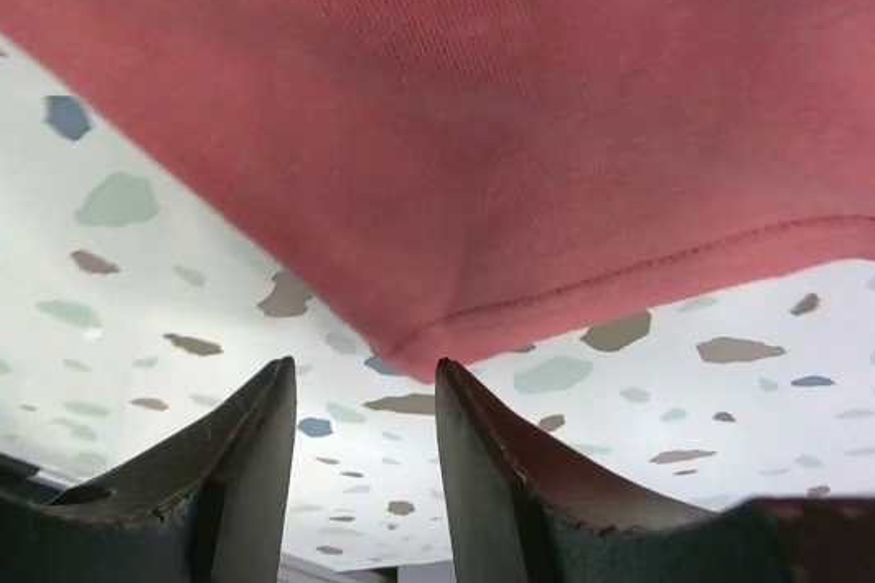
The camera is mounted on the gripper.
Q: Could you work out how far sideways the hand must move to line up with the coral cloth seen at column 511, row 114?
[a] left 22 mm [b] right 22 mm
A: [b] right 22 mm
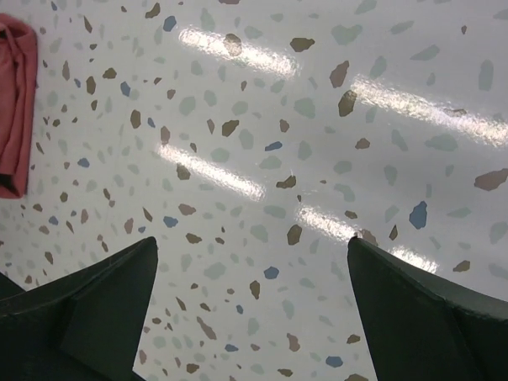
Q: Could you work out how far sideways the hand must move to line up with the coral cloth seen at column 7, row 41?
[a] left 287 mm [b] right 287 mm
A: [a] left 287 mm
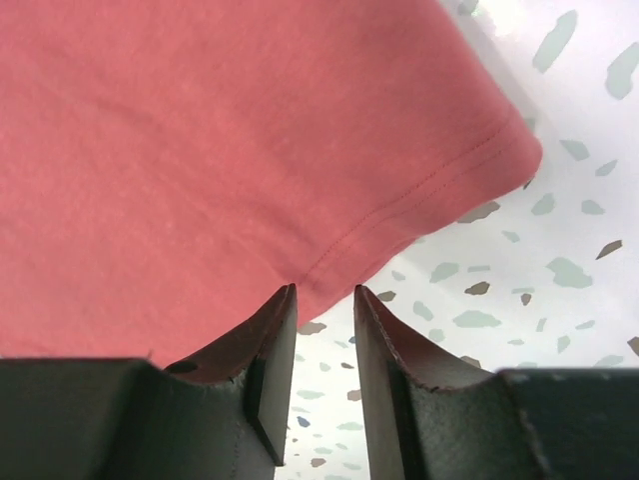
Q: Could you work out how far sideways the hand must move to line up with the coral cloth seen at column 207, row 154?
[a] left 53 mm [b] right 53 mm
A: [a] left 53 mm
